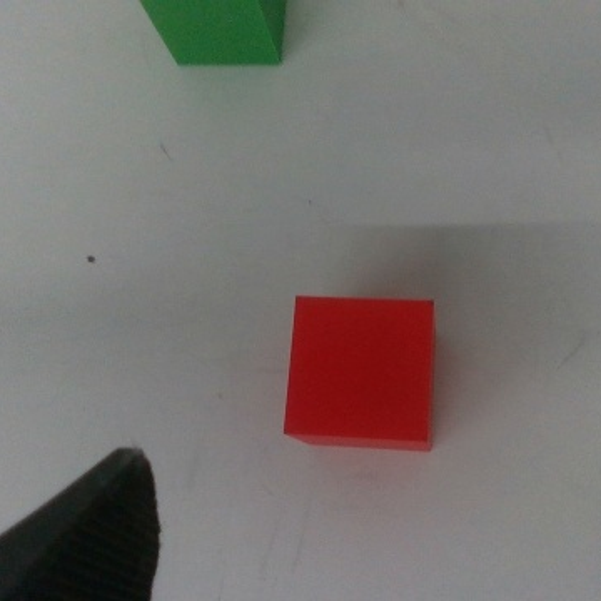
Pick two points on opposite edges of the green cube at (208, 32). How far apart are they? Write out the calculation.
True span ≈ 5.4 cm
Edges: (159, 32), (282, 32)
Span in pixels = 282 − 159 = 123 px
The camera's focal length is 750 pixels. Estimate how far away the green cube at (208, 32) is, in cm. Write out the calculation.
Depth = focal length × true span ÷ span in pixels = 750 × 5.4 ÷ 123 = 32.9 cm
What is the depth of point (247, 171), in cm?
33.8
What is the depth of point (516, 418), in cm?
29.0
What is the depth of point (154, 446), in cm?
30.8
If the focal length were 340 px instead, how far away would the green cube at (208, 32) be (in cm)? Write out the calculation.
Depth = focal length × true span ÷ span in pixels = 340 × 5.4 ÷ 123 = 14.9 cm
